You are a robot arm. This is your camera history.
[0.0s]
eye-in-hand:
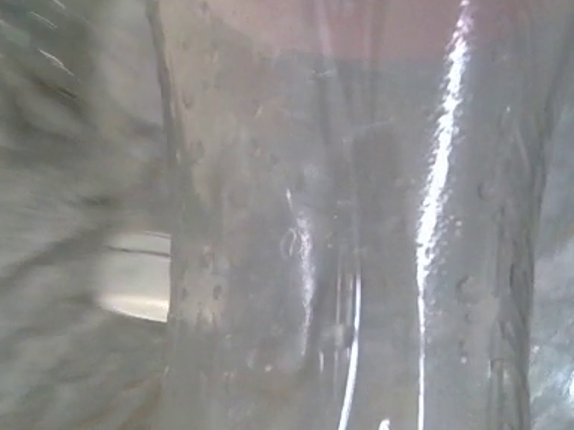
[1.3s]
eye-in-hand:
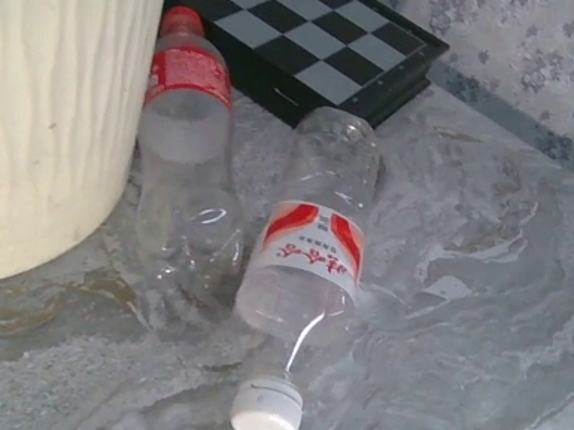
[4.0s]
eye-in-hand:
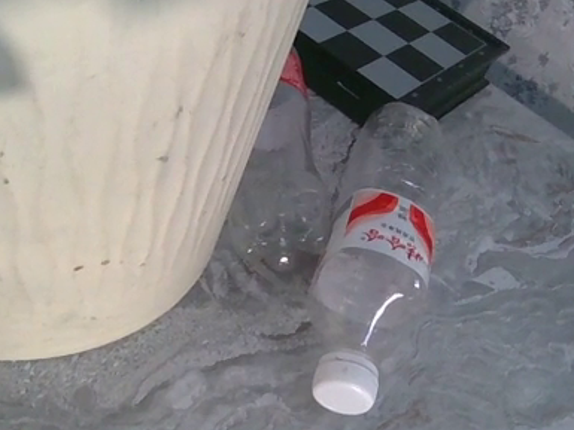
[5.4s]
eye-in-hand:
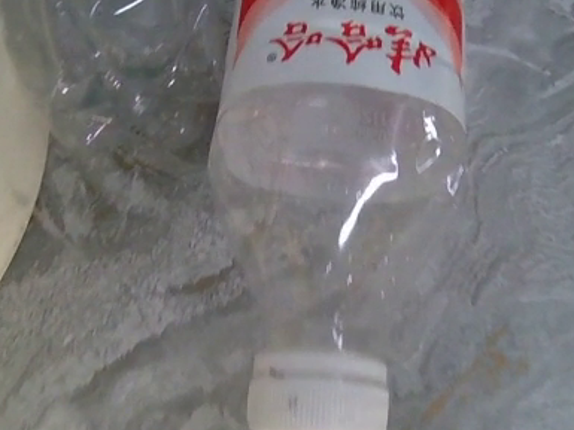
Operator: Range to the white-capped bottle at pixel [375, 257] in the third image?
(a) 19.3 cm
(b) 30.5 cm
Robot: b
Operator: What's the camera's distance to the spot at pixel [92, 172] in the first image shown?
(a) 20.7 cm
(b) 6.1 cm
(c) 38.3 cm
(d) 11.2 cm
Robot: a
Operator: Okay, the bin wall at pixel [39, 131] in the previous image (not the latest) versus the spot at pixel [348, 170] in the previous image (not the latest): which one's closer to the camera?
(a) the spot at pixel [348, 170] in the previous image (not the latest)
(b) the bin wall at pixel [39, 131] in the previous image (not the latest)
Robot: b
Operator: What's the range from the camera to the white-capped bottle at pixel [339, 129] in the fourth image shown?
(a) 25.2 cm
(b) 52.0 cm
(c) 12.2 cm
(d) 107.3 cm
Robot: c
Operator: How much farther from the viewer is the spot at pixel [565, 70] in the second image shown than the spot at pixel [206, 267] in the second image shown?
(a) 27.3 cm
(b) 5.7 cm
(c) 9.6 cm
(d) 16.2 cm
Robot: a
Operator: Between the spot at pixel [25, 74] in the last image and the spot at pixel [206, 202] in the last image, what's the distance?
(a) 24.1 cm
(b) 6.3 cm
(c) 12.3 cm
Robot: b
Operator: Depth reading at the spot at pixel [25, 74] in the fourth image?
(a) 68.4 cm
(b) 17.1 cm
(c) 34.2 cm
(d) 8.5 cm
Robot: b
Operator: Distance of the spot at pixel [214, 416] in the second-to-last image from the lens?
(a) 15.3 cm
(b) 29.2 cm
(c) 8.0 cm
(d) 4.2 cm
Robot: b
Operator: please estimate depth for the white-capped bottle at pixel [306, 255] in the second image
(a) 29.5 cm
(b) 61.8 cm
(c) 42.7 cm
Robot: a
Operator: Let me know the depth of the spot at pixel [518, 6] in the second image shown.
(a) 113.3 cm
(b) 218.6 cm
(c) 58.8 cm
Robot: c
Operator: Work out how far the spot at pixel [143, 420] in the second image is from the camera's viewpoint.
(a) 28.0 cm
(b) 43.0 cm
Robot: a
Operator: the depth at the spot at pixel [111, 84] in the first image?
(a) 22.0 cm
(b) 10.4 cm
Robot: a
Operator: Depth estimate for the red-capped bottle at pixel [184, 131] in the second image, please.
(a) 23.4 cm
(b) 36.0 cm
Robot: b
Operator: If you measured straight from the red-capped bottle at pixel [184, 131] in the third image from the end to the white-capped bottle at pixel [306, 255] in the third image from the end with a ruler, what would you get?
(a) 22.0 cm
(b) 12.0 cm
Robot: b
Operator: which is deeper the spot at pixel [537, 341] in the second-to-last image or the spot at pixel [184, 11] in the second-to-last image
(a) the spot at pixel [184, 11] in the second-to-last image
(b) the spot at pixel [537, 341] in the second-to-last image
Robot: b
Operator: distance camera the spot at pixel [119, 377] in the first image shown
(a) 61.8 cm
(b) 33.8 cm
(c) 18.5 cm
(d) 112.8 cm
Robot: c
